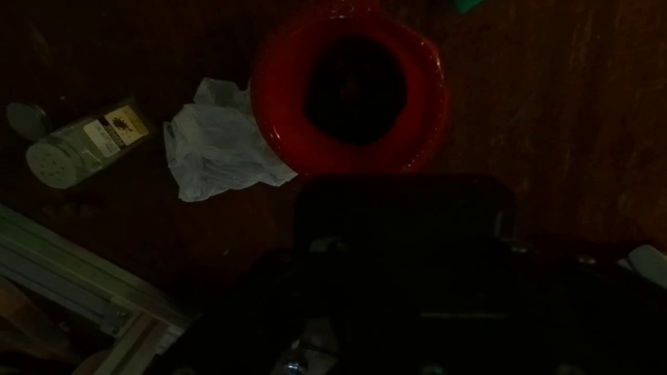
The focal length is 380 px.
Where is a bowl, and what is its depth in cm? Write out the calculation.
Pixel: (283, 103)
Edge pixels: (249, 91), (444, 84)
Span in the image = √((444 − 249)² + (91 − 84)²) = 195 px
Actual span ≈ 14.7 cm
Distance from the camera = focal length × actual span / span in the image = 380 × 14.7 / 195 = 28.6 cm
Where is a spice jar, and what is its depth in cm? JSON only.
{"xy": [93, 142], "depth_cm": 31.6}
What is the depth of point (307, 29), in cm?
25.8
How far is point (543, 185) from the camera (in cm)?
34.3
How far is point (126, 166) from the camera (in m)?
0.422
